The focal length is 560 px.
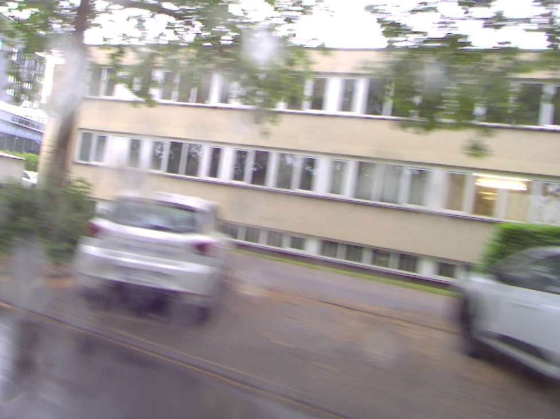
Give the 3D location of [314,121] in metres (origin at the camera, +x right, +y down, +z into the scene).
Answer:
(1.20, -2.99, 20.18)

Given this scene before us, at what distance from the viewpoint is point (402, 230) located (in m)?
19.0

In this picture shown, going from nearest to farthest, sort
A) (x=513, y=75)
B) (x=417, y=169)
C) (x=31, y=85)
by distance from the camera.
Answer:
(x=513, y=75), (x=31, y=85), (x=417, y=169)

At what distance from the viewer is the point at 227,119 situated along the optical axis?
2138cm

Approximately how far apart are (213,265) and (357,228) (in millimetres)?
13218

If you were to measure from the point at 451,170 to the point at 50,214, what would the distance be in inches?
523

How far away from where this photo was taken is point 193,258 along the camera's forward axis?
6531 mm

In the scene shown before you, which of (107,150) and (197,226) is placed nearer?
(197,226)

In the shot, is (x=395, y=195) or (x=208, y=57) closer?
(x=208, y=57)

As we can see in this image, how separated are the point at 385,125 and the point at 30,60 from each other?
1142 cm

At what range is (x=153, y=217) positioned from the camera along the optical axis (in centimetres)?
658

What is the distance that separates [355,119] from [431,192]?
11.2 feet

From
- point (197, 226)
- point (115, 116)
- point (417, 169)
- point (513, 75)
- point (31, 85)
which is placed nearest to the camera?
point (197, 226)

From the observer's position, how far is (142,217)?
6.62m

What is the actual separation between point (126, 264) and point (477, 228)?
14.2 metres

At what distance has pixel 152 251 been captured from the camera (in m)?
6.45

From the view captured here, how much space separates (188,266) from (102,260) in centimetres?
101

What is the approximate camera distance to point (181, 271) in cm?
649

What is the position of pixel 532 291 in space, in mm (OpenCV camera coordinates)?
(2629, 831, 6435)

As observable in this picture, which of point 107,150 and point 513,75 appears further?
point 107,150

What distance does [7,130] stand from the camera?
243 ft

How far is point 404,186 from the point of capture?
19137 millimetres

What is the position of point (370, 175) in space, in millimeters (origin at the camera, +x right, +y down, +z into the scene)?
(3039, -1142, 19787)
